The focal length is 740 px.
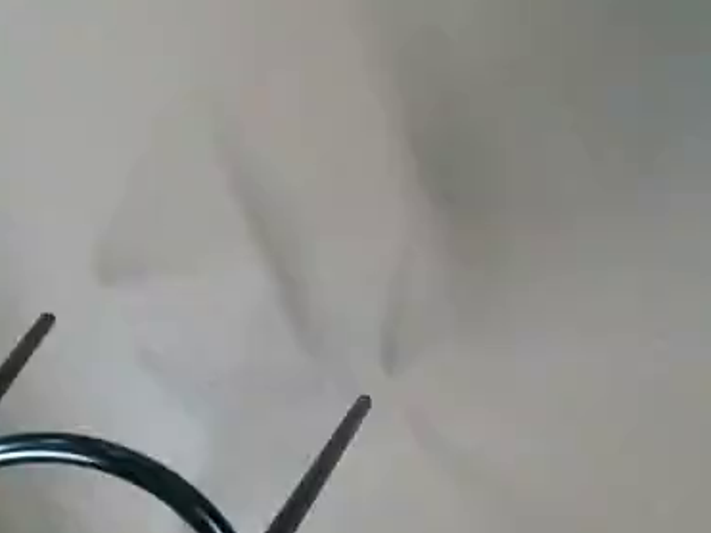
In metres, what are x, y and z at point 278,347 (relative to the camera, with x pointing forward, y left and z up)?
(0.275, 0.029, -0.031)

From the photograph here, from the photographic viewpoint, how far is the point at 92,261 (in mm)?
275

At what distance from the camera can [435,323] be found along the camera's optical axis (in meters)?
0.272

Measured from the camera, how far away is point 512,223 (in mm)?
267

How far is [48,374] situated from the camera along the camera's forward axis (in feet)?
0.920

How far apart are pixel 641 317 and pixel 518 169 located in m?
0.068

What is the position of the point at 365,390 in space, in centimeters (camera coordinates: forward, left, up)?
(27.6, -0.3, -4.6)

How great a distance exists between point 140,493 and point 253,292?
9.4cm

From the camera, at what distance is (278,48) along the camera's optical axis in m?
0.265

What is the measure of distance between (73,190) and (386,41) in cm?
12.5

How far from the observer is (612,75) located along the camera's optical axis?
0.856 ft

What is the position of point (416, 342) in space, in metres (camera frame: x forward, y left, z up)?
(0.273, -0.022, -0.028)

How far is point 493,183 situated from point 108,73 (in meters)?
0.143

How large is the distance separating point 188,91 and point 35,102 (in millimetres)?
58

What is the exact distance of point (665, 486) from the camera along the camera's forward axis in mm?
274

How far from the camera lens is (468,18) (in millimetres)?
261

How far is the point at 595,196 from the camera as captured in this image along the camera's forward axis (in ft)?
0.869

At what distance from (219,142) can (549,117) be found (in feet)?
0.377
